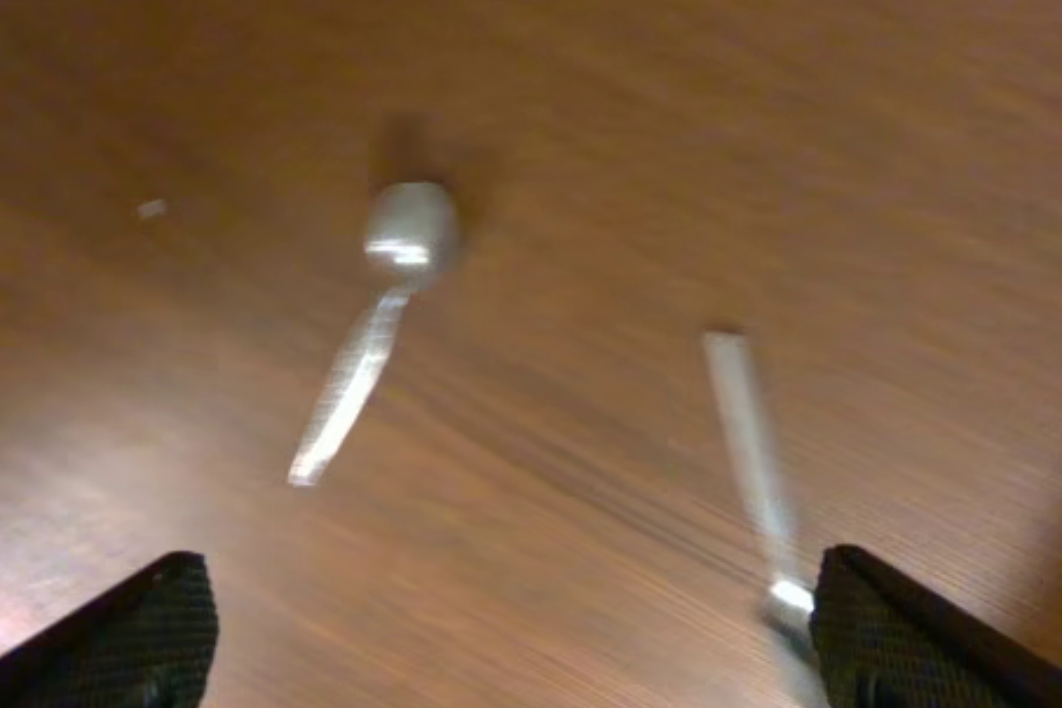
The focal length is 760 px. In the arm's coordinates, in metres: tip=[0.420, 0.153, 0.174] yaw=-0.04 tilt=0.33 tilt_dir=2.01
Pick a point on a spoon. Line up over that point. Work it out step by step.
Spoon: at (411, 240)
Where the gripper would land: (600, 335)
Error right in the image ≈ -0.067 m
Error up in the image ≈ 0.033 m
Image right, in the arm's axes = (cos(yaw), sin(yaw)) = (cos(-0.04), sin(-0.04)) = (0.999, -0.040)
Image up, in the arm's axes = (-sin(yaw), cos(yaw)) = (0.040, 0.999)
Move = error right × image right + error up × image up = -0.067 × (0.999, -0.040) + 0.033 × (0.040, 0.999) = (-0.066, 0.036) m
Target = tip + move = (0.420, 0.153) + (-0.066, 0.036) = (0.354, 0.189) m
Distance to move = √((-0.066)² + 0.036²) = 0.075 m
Lined up before the move (within 0.02 m)? 0.075 ≥ 0.02, so no
